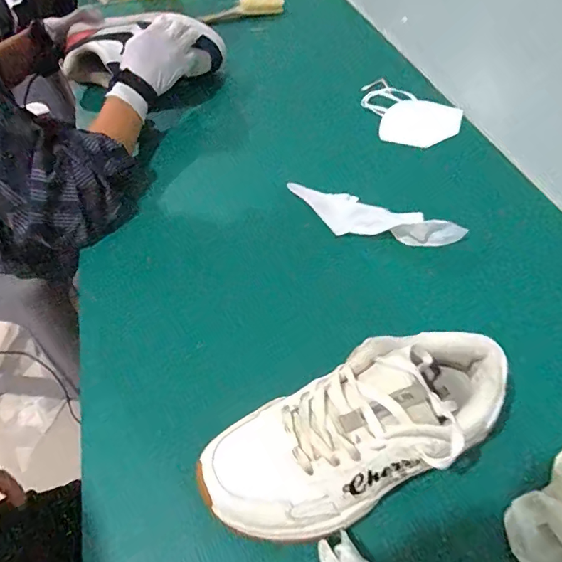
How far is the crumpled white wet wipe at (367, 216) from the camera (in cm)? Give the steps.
Edge pixels: (292, 193), (468, 231)
True span ≈ 22.4 cm
Span in pixels = √((468 − 292)² + (231 − 193)²) = 180 px
Focal length ≈ 440 px
Depth = focal length × true span ÷ span in pixels = 440 × 22.4 ÷ 180 = 54.8 cm
